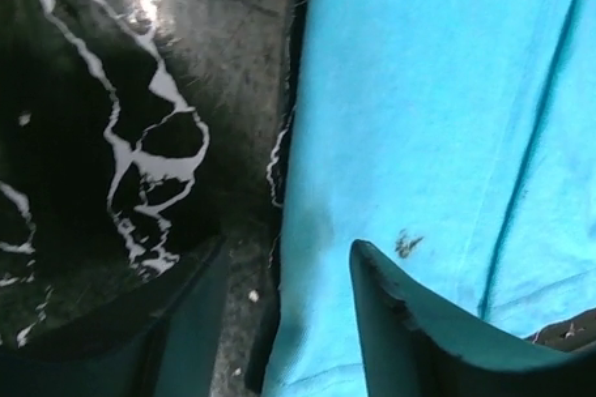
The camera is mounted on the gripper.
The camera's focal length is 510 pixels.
1. How far does the turquoise cloth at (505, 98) sit from the gripper fingertips?
Options: 4.6 centimetres | 20.0 centimetres | 9.6 centimetres
9.6 centimetres
